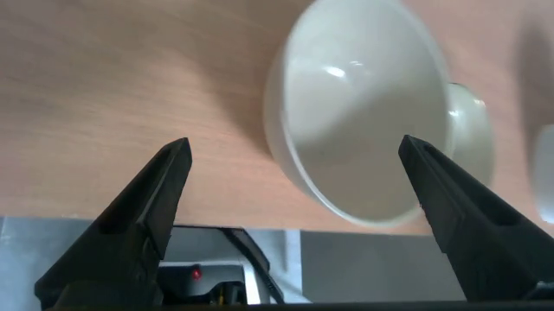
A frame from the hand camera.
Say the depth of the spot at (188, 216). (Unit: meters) 0.182 m
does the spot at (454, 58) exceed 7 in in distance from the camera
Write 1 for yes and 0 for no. 1
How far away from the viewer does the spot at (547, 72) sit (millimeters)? 425 mm
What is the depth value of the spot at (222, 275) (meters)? 0.802 m
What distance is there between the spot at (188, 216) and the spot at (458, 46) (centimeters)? 32.3 cm
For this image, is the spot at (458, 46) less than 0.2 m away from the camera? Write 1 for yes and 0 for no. 0
